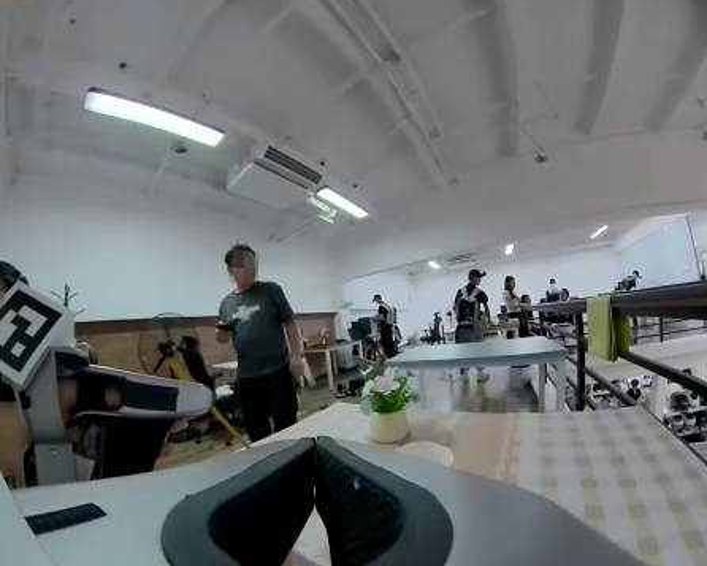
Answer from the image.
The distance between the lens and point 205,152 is 2.40 meters.
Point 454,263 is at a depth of 5.88 meters.
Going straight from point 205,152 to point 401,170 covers 2.93 meters.
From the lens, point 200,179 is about 2.76 meters away.
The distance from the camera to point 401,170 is 3.92 meters.
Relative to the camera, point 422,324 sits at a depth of 6.34 meters.
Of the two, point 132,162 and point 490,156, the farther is point 490,156.
